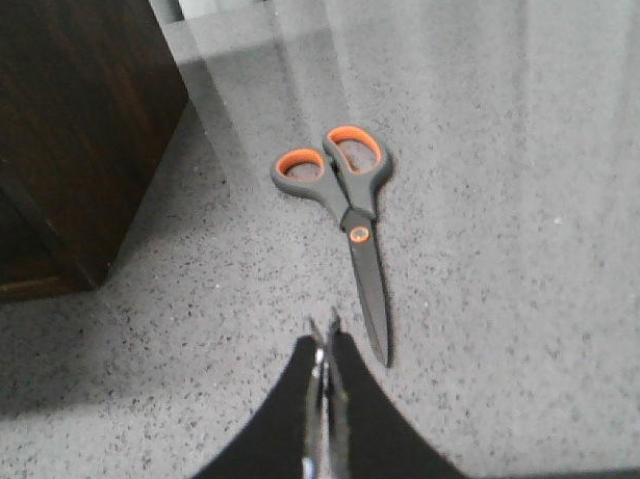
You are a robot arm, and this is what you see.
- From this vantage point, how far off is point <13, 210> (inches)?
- 10.2 inches
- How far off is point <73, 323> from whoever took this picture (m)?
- 0.290 meters
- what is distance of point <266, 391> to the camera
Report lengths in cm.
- 23.1 centimeters
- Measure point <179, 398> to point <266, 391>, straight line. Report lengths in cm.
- 4.2 centimeters
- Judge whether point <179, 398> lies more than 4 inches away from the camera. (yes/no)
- yes
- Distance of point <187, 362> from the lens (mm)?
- 253 millimeters
